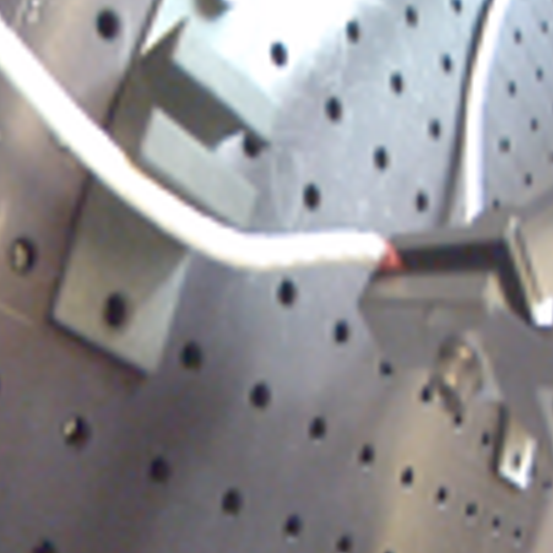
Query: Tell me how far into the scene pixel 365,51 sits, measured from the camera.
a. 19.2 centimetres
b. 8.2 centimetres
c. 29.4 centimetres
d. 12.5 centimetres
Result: a. 19.2 centimetres
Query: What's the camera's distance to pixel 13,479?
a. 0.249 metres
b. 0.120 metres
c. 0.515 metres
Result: b. 0.120 metres
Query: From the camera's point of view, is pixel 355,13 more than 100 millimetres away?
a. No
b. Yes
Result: b. Yes
